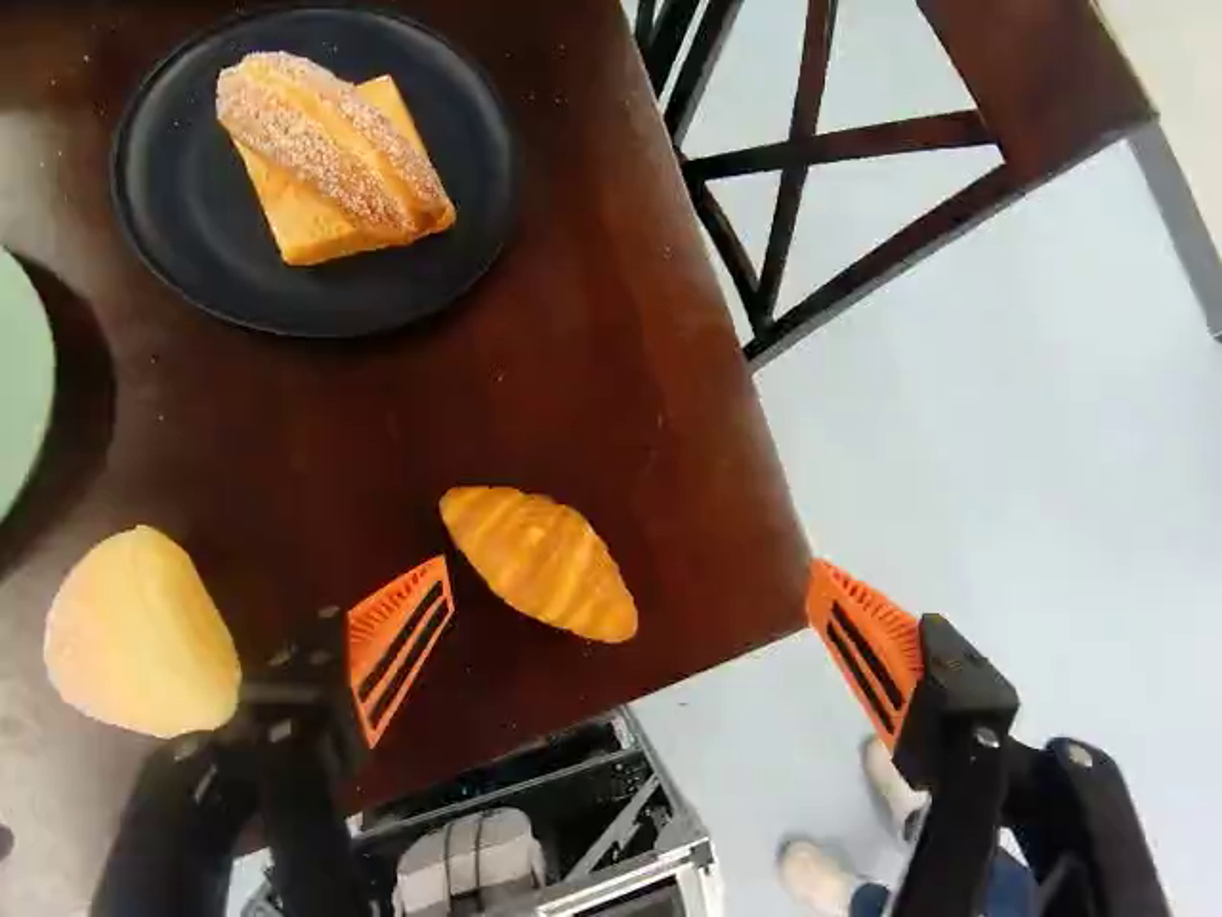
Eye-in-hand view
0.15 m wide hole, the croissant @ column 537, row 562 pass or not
yes
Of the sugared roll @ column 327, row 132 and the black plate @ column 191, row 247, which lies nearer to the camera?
sugared roll
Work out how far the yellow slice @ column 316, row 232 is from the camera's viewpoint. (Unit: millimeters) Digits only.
282
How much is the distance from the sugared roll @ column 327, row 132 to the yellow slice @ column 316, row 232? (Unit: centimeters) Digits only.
6.6
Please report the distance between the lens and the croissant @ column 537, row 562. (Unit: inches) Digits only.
10.1
